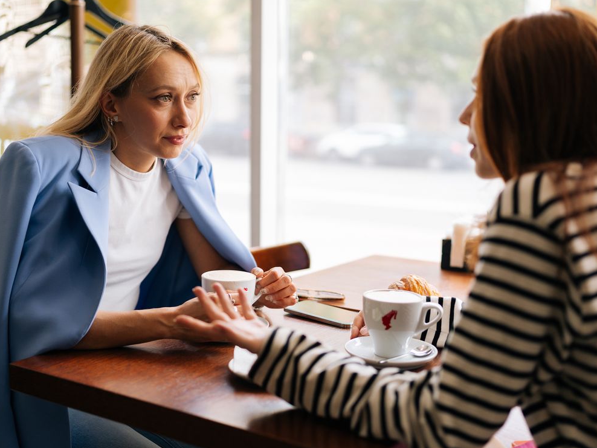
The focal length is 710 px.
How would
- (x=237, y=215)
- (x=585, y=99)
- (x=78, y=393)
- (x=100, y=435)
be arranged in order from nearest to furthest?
(x=585, y=99)
(x=78, y=393)
(x=100, y=435)
(x=237, y=215)

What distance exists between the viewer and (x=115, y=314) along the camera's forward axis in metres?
1.24

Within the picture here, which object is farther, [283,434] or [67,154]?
[67,154]

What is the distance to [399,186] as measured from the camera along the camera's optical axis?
150 inches

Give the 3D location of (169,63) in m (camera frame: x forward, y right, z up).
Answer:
(1.51, -0.27, 0.34)

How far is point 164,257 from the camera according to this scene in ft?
5.33

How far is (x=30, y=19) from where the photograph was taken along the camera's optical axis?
2540 mm

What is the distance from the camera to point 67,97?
259 centimetres

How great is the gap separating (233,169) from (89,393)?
322 cm

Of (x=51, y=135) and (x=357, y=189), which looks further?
(x=357, y=189)

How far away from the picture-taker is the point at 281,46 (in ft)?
9.31

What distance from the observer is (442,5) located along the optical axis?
318cm

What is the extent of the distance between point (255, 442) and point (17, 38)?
2115 millimetres

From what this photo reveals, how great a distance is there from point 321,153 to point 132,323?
283cm

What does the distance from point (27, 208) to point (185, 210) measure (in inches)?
18.0

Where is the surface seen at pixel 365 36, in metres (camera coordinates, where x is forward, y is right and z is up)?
(3.60, 0.34, 0.95)

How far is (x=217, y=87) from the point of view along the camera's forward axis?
4072 millimetres

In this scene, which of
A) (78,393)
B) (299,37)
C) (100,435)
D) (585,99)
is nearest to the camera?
(585,99)

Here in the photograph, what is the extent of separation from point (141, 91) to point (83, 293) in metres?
0.47

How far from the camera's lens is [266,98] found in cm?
279

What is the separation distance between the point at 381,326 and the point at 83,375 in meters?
0.45

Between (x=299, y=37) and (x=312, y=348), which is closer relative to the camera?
(x=312, y=348)

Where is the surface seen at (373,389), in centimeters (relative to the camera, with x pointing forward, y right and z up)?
(86, 9, -20)
